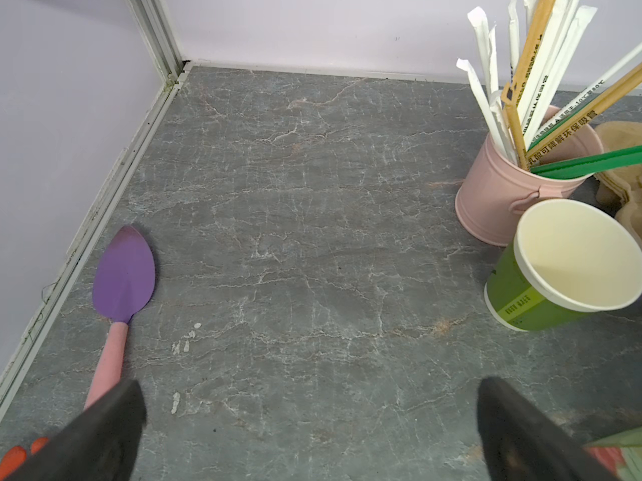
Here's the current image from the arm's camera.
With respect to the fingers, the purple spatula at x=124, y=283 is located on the left.
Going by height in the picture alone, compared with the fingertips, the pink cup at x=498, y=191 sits higher.
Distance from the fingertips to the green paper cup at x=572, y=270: 33 cm.
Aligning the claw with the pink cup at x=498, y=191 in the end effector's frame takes 20 cm right and 5 cm down.
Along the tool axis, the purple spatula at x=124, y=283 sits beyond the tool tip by 25 cm.
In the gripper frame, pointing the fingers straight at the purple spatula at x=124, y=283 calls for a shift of 20 cm left and 16 cm down.
